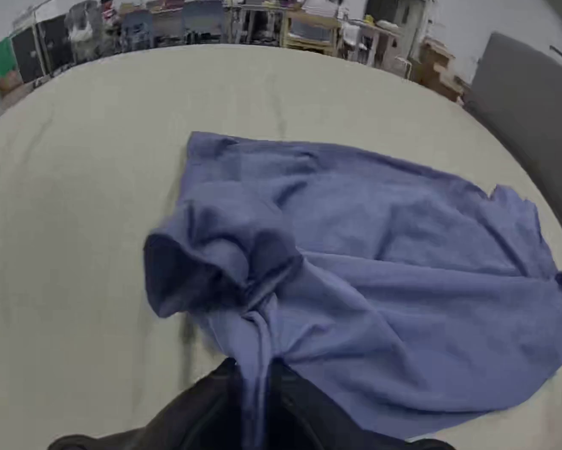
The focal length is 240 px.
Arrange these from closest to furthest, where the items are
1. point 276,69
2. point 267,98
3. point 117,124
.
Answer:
point 117,124, point 267,98, point 276,69

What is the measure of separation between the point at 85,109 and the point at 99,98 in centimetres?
4.9

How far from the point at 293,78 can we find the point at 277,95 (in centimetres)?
13.5

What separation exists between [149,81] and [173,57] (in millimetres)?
274

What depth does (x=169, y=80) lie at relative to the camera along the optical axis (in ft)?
1.329

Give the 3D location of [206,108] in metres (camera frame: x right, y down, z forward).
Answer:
(-0.103, -0.172, 0.317)

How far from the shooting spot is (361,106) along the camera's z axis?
1.370 ft

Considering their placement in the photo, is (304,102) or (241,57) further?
(241,57)

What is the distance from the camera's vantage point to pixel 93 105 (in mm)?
326

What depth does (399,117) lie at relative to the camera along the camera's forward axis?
0.427m

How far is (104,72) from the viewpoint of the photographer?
51.1 cm

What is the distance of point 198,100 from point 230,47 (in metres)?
0.602

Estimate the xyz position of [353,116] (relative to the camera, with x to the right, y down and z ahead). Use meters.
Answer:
(0.121, -0.179, 0.369)

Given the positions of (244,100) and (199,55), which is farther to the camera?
(199,55)

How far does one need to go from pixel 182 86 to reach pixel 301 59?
1.512 feet

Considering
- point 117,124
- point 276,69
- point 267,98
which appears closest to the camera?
point 117,124

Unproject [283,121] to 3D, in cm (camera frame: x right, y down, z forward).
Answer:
(0.5, -14.0, 31.0)

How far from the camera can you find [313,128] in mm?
312

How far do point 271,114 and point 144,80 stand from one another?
327mm

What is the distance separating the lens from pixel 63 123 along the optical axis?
28.3 cm

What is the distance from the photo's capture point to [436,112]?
0.568 m

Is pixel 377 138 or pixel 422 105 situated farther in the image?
pixel 422 105

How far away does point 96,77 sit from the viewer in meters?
0.479
